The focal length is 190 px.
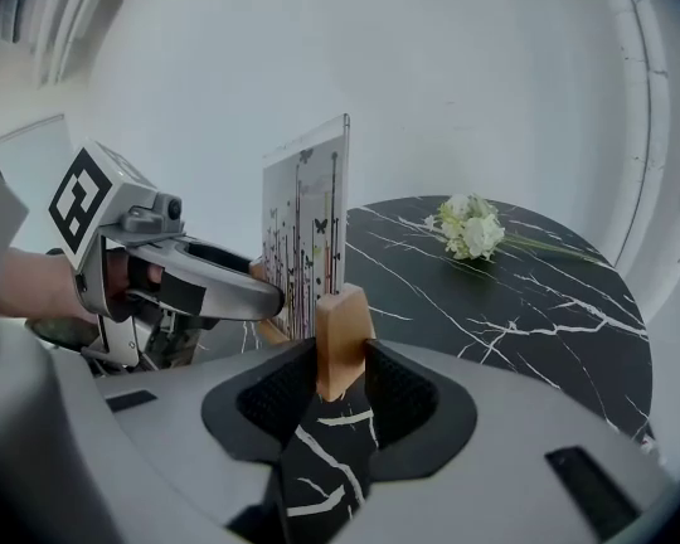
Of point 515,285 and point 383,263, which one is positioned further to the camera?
point 383,263

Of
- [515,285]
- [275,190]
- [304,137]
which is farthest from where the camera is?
[515,285]

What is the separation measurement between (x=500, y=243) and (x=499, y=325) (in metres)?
0.189

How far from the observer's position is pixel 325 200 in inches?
3.85

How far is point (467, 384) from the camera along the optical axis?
2.22 inches

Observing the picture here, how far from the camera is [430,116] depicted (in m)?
0.407

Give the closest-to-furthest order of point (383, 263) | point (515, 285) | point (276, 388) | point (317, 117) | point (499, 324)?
point (276, 388), point (499, 324), point (515, 285), point (383, 263), point (317, 117)

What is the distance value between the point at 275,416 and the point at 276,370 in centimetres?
2.3

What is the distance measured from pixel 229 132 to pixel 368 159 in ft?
1.768

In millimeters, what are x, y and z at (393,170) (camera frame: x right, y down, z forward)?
(172, -321, 540)

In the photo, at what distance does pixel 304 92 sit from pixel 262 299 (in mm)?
652

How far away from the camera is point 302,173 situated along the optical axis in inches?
4.08

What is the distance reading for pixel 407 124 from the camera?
440mm

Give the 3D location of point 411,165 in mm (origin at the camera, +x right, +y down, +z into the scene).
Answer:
(223, -328, 514)

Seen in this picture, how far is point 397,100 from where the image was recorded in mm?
403

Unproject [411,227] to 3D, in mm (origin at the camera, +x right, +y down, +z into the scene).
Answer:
(168, -103, 422)

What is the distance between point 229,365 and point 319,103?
0.670 metres

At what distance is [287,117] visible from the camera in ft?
1.612

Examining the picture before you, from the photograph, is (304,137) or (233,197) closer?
(304,137)

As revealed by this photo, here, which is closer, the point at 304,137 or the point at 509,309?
the point at 304,137

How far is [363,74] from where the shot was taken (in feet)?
1.224

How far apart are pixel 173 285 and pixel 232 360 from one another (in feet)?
0.194

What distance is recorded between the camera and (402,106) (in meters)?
0.411
